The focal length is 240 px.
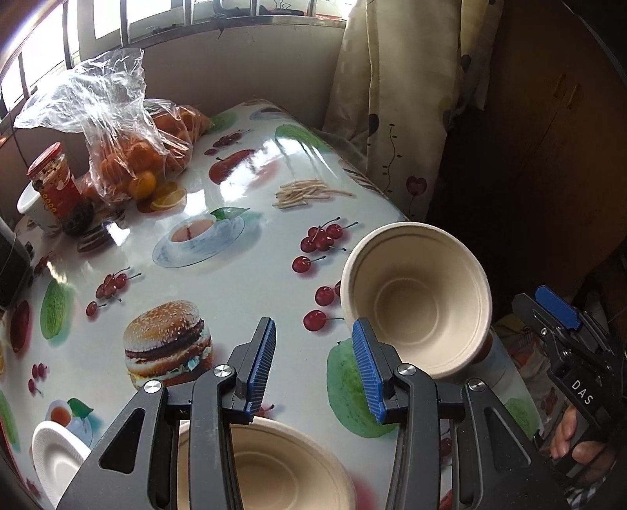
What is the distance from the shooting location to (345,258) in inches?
9.34

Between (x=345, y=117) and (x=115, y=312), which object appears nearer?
(x=115, y=312)

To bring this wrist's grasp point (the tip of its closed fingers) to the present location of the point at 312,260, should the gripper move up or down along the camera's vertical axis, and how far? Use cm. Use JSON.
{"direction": "up", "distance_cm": 3.8}

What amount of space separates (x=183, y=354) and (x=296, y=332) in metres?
0.102

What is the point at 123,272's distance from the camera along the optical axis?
207 millimetres

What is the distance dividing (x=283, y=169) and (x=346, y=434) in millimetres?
305

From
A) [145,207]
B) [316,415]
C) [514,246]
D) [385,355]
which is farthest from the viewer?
[514,246]

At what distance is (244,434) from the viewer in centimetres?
12.1

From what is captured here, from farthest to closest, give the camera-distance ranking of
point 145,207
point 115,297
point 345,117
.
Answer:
point 345,117
point 145,207
point 115,297

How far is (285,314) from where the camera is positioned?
0.677 ft

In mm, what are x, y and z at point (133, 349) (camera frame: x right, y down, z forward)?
(-166, 80, 168)

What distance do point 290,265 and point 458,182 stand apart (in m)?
0.768

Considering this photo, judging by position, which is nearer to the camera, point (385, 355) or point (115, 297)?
point (385, 355)

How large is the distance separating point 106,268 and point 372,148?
452mm

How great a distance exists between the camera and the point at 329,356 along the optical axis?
190 millimetres

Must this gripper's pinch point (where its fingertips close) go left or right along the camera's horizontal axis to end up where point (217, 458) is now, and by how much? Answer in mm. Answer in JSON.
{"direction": "left", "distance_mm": 23}

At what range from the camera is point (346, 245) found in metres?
0.244

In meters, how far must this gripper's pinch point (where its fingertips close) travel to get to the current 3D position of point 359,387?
0.090

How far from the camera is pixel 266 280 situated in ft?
0.728

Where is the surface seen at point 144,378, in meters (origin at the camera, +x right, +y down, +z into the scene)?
(-0.147, 0.101, 0.157)

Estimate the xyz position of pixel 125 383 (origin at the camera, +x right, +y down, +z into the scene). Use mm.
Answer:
(-170, 109, 150)

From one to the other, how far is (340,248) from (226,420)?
0.201 m

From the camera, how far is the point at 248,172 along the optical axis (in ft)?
0.984

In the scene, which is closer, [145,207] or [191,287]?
[191,287]

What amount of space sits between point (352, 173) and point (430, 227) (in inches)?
5.96

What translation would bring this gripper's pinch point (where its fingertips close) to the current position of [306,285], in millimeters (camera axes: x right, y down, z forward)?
(-5, -15, 92)

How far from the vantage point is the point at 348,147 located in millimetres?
553
